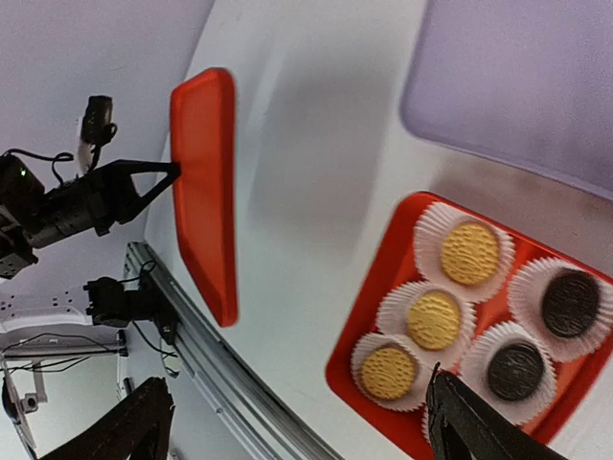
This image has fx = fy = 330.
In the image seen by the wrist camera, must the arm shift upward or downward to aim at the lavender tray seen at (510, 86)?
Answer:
The answer is up.
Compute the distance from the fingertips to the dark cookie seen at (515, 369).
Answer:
199 mm in a straight line.
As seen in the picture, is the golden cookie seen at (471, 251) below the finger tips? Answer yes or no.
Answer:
No.
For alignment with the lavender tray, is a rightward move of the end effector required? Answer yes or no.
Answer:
Yes.
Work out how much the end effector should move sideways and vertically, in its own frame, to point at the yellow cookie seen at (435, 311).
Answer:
The in-plane displacement from the gripper axis to the yellow cookie seen at (435, 311) amounts to 114 mm right and 82 mm down.
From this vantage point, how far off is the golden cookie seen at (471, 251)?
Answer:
The golden cookie seen at (471, 251) sits about 232 mm away.
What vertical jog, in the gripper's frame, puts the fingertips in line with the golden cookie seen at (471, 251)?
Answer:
The up/down move of the end effector in its own frame that lines it up with the golden cookie seen at (471, 251) is 30 mm down.
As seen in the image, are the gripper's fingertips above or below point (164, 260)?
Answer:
In the image, the gripper's fingertips are below point (164, 260).
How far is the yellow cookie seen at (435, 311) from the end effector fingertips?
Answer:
That's about 193 mm.
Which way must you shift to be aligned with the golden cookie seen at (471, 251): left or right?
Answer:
I'm going with right.
